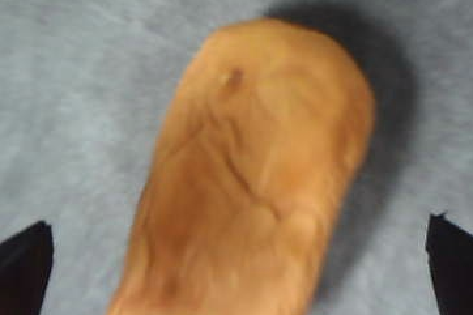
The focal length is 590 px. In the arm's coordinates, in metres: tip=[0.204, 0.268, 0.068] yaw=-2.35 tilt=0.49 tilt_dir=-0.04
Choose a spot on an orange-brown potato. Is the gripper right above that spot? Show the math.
Orange-brown potato: at (261, 145)
Spot straight below the gripper: (243, 239)
Error right in the picture ≈ 0.004 m
Error up in the picture ≈ 0.020 m
Picture right, in the arm's axes = (cos(yaw), sin(yaw)) = (cos(-2.35), sin(-2.35)) = (-0.703, -0.711)
Picture up, in the arm's axes = (-sin(yaw), cos(yaw)) = (0.711, -0.703)
Move = error right × picture right + error up × picture up = 0.004 × (-0.703, -0.711) + 0.020 × (0.711, -0.703) = (0.011, -0.017) m
Goal = tip + move = (0.204, 0.268) + (0.011, -0.017) = (0.215, 0.251) m
Length of the move = √(0.011² + (-0.017)²) = 0.02025 m
Lined up (within 0.02 m)? 0.02025 ≥ 0.02, so no
